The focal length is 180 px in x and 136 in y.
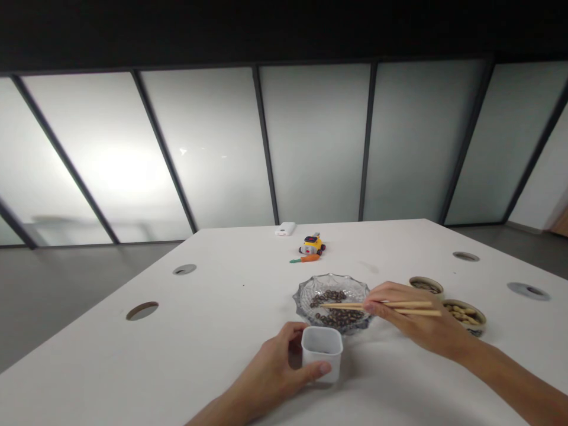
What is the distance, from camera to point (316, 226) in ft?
3.095

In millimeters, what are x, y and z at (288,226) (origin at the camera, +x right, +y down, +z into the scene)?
(25, 92, 916)

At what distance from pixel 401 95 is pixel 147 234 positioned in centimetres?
368.8

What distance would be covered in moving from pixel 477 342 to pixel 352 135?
1.990m

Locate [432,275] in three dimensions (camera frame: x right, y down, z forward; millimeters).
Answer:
(425, 238, 485)

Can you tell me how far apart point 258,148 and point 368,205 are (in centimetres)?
150.4

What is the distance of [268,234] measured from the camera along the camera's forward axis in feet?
2.834

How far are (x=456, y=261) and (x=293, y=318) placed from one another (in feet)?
1.875

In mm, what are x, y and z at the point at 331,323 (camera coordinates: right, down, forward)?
(100, 305, 373)

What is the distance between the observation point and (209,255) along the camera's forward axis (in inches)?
28.92

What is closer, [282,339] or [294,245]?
[282,339]

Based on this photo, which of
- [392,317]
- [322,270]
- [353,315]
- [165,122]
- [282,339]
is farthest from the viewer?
[165,122]

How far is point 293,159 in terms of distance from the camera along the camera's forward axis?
189.0 centimetres

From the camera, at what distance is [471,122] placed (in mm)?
1569

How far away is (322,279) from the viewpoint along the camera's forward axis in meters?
0.475

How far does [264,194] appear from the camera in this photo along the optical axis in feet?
6.809

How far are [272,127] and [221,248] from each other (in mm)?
1598

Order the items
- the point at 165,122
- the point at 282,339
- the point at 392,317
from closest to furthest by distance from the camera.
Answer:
the point at 392,317, the point at 282,339, the point at 165,122

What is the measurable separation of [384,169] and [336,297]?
1.951 m

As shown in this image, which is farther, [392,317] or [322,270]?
[322,270]

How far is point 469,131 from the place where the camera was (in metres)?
1.637

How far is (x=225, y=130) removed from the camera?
5.785 feet

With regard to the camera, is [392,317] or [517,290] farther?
[517,290]
